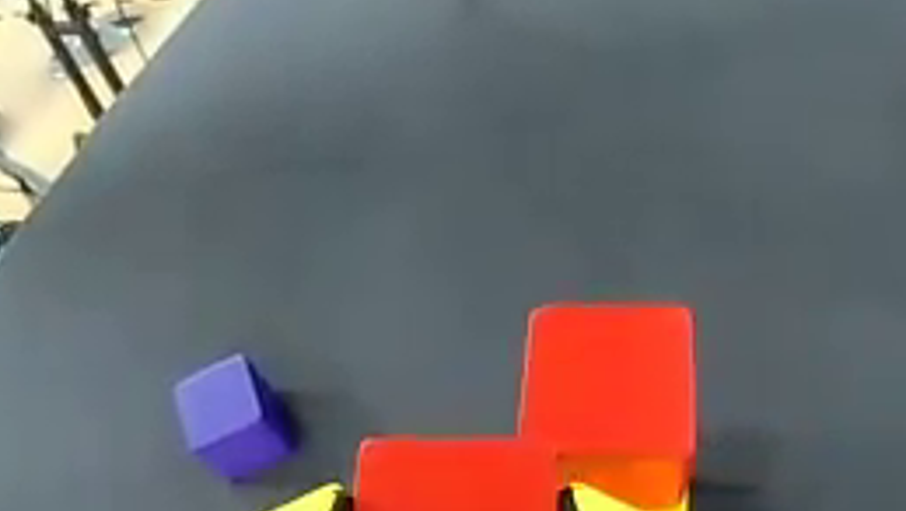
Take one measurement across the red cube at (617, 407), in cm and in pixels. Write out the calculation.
Physical size ≈ 3.0 cm
Edge pixels: (522, 407), (694, 407)
Apparent size = 694 - 522 = 172 px
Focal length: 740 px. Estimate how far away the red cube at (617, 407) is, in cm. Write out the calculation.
Distance from the camera = focal length × physical size / apparent size = 740 × 3.0 / 172 = 12.9 cm
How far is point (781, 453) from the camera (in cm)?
22.3
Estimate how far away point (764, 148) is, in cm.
31.2
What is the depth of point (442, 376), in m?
0.269
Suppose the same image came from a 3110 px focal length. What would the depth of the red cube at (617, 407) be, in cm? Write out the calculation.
Distance from the camera = focal length × physical size / apparent size = 3110 × 3.0 / 172 = 54.2 cm
